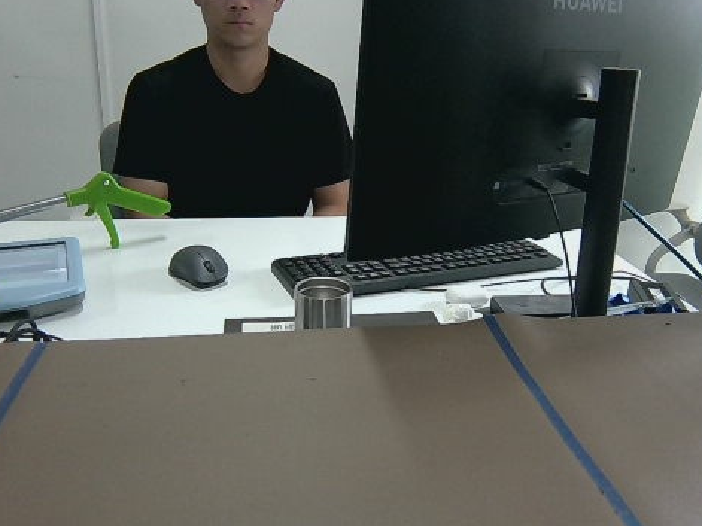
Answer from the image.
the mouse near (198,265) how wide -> 8.6 cm.
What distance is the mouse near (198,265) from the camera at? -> 98.3 cm.
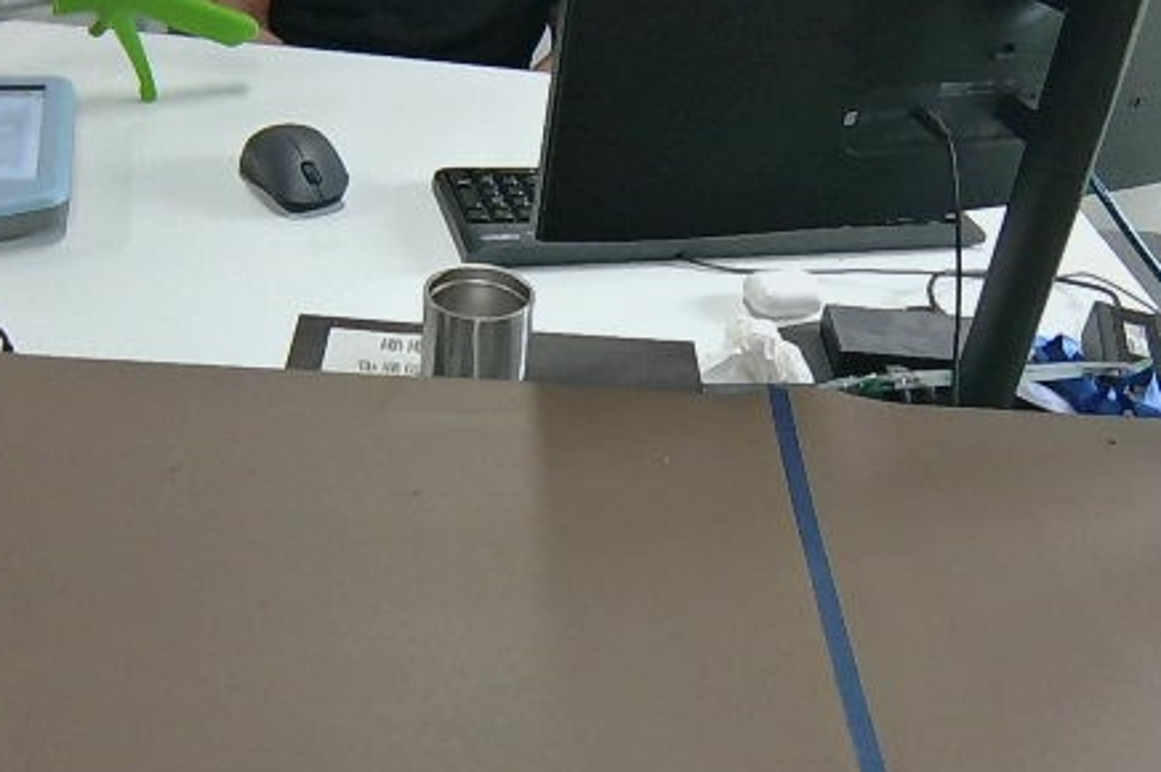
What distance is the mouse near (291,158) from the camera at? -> 93.3 cm.
